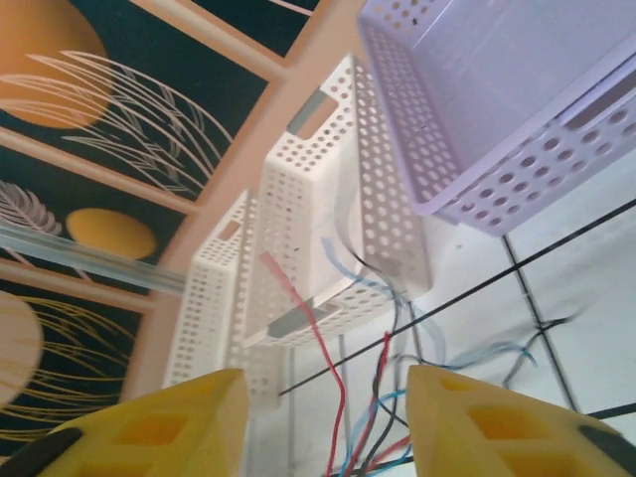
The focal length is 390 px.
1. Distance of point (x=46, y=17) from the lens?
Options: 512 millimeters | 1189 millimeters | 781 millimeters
512 millimeters
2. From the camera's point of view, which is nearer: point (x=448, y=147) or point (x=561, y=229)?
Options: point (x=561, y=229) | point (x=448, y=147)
point (x=561, y=229)
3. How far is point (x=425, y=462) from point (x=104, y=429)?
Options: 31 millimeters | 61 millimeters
61 millimeters
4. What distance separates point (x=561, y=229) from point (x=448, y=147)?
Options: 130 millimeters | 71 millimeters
130 millimeters
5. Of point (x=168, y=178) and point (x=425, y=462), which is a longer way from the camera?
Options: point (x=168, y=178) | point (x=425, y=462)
point (x=168, y=178)
